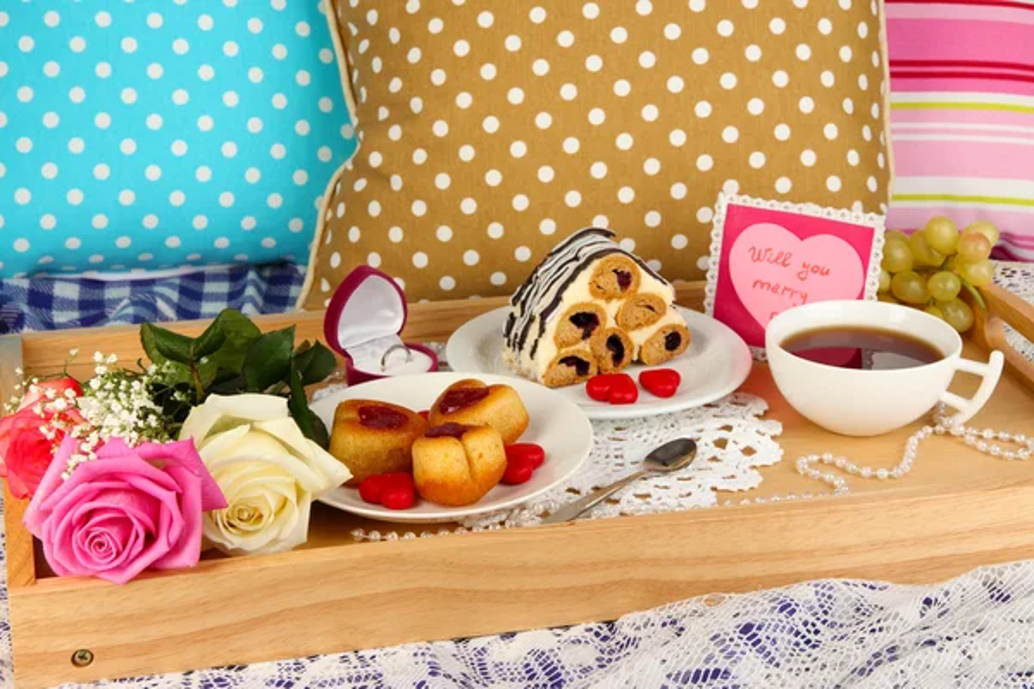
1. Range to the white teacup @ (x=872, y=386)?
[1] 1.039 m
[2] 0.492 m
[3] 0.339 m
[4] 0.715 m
1
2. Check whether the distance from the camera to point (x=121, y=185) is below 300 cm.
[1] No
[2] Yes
2
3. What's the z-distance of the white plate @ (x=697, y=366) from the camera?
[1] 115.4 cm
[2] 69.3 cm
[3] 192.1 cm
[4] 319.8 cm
1
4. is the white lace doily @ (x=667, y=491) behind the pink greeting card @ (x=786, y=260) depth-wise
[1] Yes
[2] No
2
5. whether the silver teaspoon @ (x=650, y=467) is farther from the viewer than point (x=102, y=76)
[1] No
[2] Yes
1
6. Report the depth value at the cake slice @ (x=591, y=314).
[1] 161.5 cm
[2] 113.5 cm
2
